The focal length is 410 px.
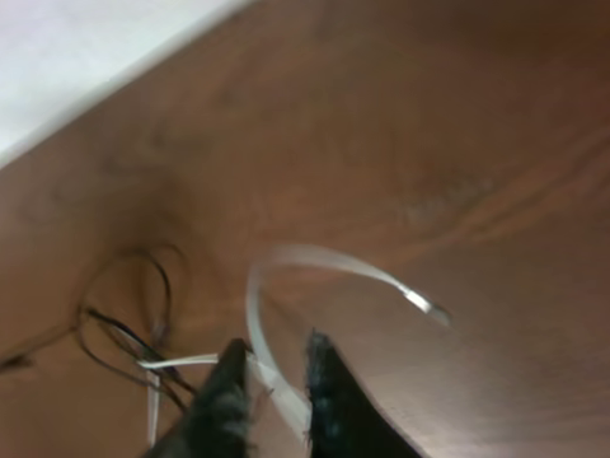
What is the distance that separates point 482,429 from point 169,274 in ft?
1.19

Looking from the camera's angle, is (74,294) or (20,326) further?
(20,326)

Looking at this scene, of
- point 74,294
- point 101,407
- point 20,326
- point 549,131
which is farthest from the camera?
point 20,326

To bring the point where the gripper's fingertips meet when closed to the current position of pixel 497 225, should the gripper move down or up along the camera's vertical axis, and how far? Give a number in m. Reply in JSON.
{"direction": "up", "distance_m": 0.037}

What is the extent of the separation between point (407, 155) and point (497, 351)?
0.19 meters

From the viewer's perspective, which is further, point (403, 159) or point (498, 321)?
point (403, 159)

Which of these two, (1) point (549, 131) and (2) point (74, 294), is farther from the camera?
(2) point (74, 294)

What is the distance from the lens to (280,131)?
1.502ft

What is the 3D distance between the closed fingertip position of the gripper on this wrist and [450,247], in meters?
0.32

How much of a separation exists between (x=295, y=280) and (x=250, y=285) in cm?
5.4

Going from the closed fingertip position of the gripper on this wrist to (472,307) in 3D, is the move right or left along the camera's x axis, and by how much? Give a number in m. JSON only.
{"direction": "right", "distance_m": 0.154}

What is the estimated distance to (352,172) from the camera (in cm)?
42.4

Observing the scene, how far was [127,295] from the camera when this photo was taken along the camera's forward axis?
0.52 meters

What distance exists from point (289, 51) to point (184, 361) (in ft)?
1.24

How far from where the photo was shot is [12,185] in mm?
629

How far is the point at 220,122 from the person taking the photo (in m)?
0.49

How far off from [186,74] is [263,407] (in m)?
0.41

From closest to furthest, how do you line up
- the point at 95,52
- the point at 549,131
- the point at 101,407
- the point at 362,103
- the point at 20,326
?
the point at 549,131 → the point at 362,103 → the point at 95,52 → the point at 101,407 → the point at 20,326

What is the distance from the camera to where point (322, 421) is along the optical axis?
0.07 m

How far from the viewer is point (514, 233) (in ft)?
1.21

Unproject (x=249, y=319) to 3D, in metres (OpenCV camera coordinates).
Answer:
(-0.062, 0.100, 0.452)

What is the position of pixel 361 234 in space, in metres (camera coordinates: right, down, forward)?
(0.055, 0.006, 0.415)

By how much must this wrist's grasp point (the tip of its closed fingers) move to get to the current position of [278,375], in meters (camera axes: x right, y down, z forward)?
(-0.019, 0.120, 0.339)

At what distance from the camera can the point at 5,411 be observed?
590 mm

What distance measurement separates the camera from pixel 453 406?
0.37 meters

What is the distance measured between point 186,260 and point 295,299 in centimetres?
14.9

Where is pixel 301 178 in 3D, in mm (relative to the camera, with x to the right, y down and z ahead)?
(-4, -54, 444)
